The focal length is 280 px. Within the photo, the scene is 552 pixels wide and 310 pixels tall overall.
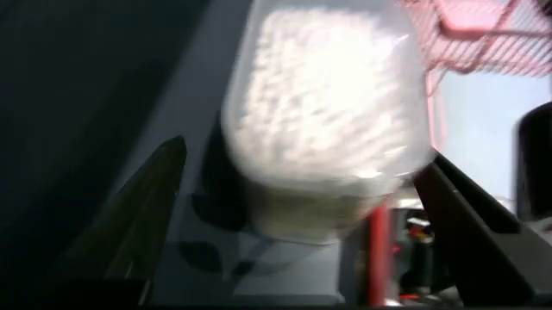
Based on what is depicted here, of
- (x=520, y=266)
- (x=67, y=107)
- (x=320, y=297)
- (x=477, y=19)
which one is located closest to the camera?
(x=520, y=266)

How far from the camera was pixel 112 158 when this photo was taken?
0.176 meters

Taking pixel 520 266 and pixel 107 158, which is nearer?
pixel 520 266

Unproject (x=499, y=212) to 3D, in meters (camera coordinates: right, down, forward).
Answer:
(0.066, 0.016, 0.084)

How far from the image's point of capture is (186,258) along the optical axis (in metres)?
0.149

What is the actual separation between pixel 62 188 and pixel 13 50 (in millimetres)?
128

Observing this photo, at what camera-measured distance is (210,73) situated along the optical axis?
211 millimetres

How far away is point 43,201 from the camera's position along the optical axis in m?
0.163

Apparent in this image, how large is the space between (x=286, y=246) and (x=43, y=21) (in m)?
0.254

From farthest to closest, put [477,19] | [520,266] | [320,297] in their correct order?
[477,19] → [320,297] → [520,266]

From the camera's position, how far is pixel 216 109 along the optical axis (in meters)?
0.195

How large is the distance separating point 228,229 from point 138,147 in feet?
0.261

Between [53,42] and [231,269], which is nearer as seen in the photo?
[231,269]

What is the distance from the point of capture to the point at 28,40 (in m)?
0.216

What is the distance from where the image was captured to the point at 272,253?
0.150 meters

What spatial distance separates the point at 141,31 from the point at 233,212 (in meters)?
0.168

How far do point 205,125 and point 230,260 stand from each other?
0.088m

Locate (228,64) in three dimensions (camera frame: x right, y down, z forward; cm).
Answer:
(-3.6, -7.1, 21.5)

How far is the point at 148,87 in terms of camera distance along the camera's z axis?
0.202 metres

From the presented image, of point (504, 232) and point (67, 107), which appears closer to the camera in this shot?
point (504, 232)

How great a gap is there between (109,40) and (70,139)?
89 millimetres

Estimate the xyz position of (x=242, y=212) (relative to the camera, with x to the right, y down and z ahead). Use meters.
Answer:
(-0.019, 0.030, 0.163)

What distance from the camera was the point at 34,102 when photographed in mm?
193
